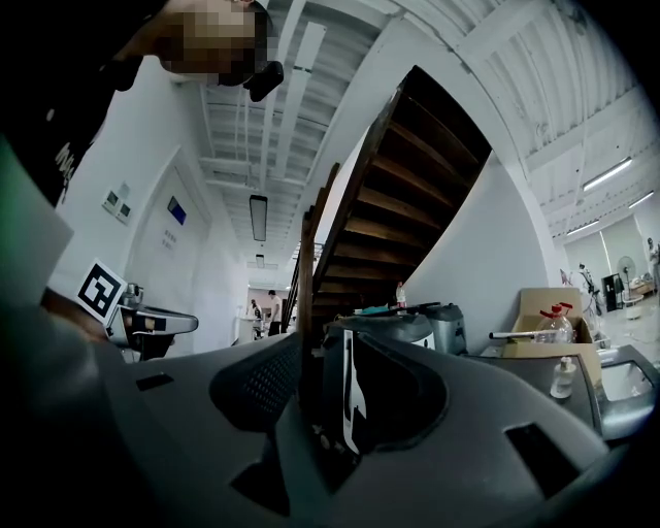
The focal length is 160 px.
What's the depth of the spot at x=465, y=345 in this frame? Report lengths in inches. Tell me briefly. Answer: Maybe 41.5 inches.
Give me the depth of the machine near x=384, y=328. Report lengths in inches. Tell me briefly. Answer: 28.8 inches from the camera.
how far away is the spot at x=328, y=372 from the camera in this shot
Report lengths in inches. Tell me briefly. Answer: Close to 36.5 inches.
